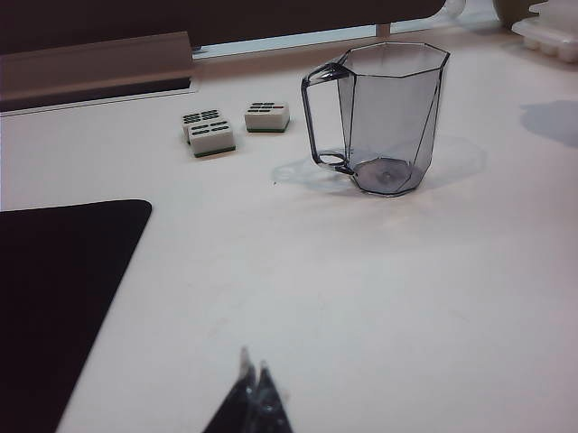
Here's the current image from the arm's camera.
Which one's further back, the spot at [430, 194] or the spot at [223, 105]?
The spot at [223, 105]
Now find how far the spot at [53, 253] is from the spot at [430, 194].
30.4 centimetres
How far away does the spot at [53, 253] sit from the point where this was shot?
32.1 centimetres
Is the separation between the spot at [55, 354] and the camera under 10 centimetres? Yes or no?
No
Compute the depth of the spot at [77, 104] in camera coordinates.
58.8 centimetres
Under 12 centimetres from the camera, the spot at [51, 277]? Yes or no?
No
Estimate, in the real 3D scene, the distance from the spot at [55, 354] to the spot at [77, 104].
45.1 centimetres
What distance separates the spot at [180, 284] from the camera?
28.5 centimetres
